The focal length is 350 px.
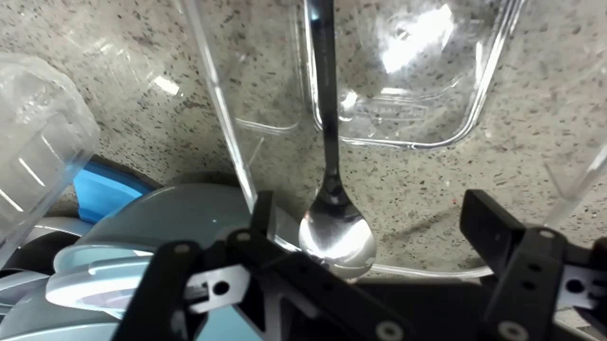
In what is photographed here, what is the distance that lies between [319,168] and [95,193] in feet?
0.774

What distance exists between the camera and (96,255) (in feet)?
0.673

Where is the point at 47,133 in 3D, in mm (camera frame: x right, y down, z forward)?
(-166, -24, 223)

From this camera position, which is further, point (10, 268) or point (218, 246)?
point (10, 268)

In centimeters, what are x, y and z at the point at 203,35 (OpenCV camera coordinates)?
(-5.8, -7.7, 19.6)

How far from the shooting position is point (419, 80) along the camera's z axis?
0.191 m

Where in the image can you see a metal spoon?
(331,142)

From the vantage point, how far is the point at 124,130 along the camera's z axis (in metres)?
0.271

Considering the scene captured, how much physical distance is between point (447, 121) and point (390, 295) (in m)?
0.146

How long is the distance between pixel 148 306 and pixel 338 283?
4.7 centimetres

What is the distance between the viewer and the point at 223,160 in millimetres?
275

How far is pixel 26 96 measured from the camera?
22.0 centimetres

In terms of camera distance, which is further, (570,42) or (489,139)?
(489,139)

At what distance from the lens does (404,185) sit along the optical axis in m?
0.258

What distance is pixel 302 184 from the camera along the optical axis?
0.280 meters

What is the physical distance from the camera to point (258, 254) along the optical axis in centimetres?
10.6

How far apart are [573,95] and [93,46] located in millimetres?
277

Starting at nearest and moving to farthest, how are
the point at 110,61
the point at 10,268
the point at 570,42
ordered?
1. the point at 570,42
2. the point at 110,61
3. the point at 10,268
